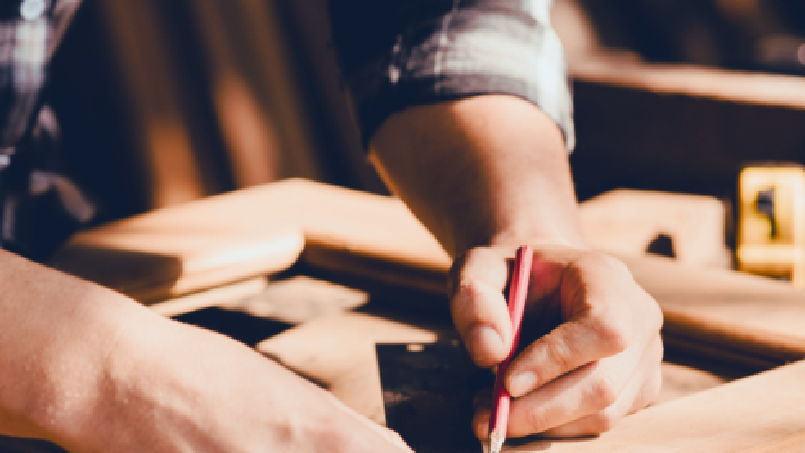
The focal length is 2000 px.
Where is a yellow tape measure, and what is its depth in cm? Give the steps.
Pixel: (773, 221)
Opposite edges: (771, 164), (776, 277)
Apparent span = sqrt((776 - 771)**2 + (277 - 164)**2) = 113 px
Actual span ~ 6.6 cm
Distance = focal length * actual span / apparent span = 2000 * 6.6 / 113 = 116.8 cm
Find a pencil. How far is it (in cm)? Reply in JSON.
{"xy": [499, 370], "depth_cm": 77.6}
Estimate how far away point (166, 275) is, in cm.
98.0
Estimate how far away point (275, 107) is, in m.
1.514
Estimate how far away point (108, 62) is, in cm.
141.1
